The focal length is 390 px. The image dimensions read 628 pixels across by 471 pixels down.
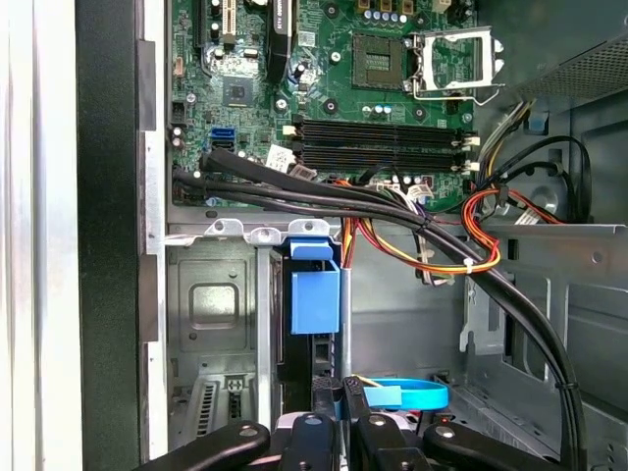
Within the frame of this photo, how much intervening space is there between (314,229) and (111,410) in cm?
9.9

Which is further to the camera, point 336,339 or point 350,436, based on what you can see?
point 336,339

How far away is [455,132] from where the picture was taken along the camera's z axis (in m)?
0.318

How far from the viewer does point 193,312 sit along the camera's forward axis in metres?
0.302

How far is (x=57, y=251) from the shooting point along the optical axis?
0.128 metres

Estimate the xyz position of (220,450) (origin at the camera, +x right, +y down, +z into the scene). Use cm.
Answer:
(-2.3, 5.2, 9.4)

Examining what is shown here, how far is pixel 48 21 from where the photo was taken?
126 mm

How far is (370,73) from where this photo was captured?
30.7 cm

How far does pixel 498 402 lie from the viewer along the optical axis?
0.979ft

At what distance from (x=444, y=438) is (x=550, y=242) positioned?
193 millimetres

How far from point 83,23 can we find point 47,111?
0.032 metres

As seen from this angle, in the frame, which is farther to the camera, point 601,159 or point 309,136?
point 601,159

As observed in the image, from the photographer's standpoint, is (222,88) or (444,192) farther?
(444,192)

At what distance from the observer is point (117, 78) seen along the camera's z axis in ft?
0.425

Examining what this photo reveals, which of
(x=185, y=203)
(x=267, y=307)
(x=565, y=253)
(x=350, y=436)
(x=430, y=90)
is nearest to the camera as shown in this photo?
(x=350, y=436)

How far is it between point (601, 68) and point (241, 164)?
0.245 metres

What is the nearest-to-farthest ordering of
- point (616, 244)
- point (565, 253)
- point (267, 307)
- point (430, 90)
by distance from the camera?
point (267, 307) < point (616, 244) < point (565, 253) < point (430, 90)

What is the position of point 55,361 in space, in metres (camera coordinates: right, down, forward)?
(-0.087, 0.041, 0.129)

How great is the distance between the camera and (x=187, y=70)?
0.923ft

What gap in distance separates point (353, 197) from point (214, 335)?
157 millimetres

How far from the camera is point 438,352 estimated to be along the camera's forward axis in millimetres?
347

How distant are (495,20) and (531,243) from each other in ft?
0.610

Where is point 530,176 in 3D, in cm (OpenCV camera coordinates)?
(19.7, -5.8, 35.2)
